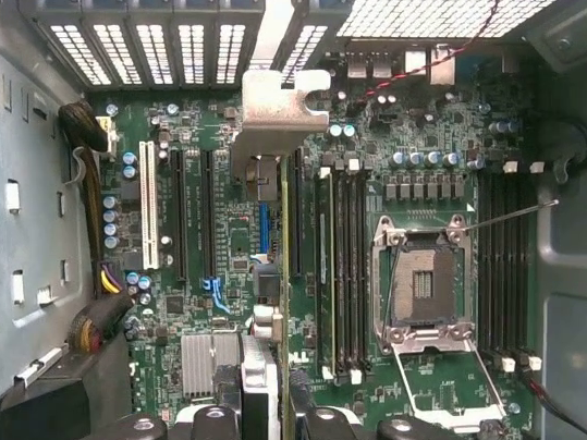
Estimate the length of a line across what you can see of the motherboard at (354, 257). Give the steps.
Actual span ≈ 31.7 cm
Edge pixels: (105, 255), (532, 259)
Span in pixels = sqrt((532 - 105)^2 + (259 - 255)^2) = 427 px
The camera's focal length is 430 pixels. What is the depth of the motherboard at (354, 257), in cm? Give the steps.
Depth = focal length * actual span / span in pixels = 430 * 31.7 / 427 = 31.9 cm
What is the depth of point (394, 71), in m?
0.301
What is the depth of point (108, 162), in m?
0.298
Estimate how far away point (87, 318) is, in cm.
23.5
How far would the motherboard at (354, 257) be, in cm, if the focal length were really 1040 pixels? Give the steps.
Depth = focal length * actual span / span in pixels = 1040 * 31.7 / 427 = 77.2 cm
